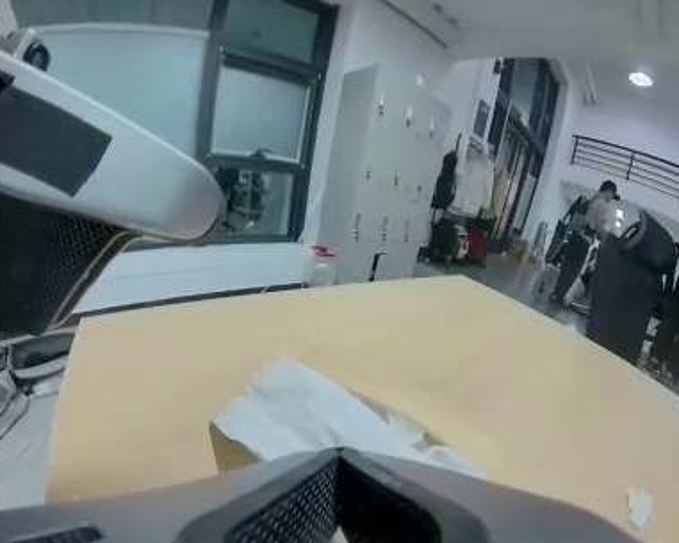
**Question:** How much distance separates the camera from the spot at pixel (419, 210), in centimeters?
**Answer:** The camera is 228.8 centimeters from the spot at pixel (419, 210).

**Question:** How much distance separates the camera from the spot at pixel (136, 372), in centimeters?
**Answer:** The camera is 25.5 centimeters from the spot at pixel (136, 372).

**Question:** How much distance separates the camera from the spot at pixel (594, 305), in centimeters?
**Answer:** The camera is 65.2 centimeters from the spot at pixel (594, 305).

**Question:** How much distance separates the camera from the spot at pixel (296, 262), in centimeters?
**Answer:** The camera is 232.7 centimeters from the spot at pixel (296, 262).

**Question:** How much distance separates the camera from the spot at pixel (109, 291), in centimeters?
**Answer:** The camera is 152.9 centimeters from the spot at pixel (109, 291).

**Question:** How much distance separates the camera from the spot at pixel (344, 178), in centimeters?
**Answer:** The camera is 195.0 centimeters from the spot at pixel (344, 178).

